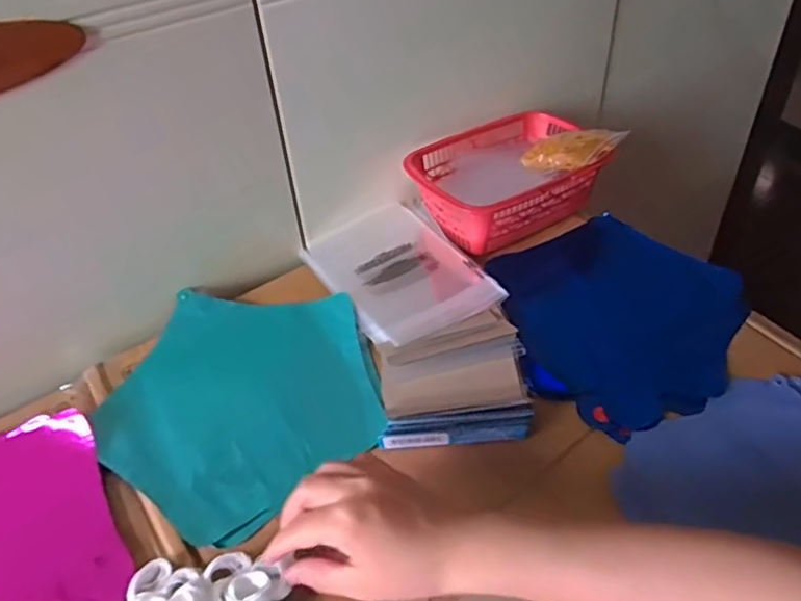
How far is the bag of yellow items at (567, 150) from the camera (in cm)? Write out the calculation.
Edges: (521, 157), (619, 143)
True span ~ 11.0 cm
Apparent span = sqrt((619 - 521)**2 + (157 - 143)**2) = 99 px
Focal length ~ 650 px
Depth = focal length * true span / apparent span = 650 * 11.0 / 99 = 72.2 cm
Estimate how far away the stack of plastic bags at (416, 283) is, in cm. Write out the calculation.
Edges: (300, 252), (507, 296)
True span ~ 21.4 cm
Apparent span = sqrt((507 - 300)**2 + (296 - 252)**2) = 212 px
Depth = focal length * true span / apparent span = 650 * 21.4 / 212 = 65.6 cm
